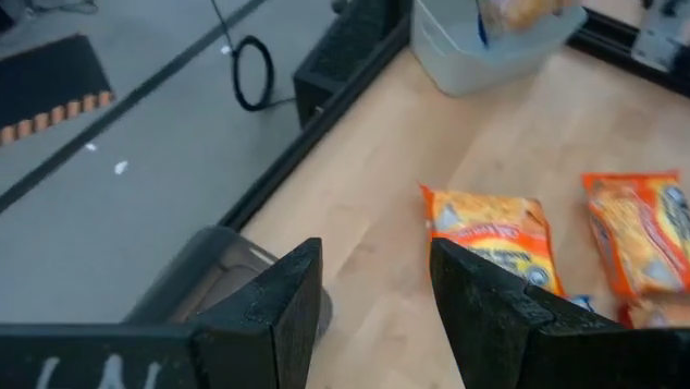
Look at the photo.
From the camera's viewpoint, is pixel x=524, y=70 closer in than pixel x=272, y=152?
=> Yes.
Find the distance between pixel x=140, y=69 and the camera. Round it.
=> 158 centimetres.
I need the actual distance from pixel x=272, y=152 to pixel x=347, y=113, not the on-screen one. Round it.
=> 99 centimetres.
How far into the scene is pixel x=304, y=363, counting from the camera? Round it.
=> 8 centimetres.
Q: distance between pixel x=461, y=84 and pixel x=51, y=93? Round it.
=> 178 centimetres.
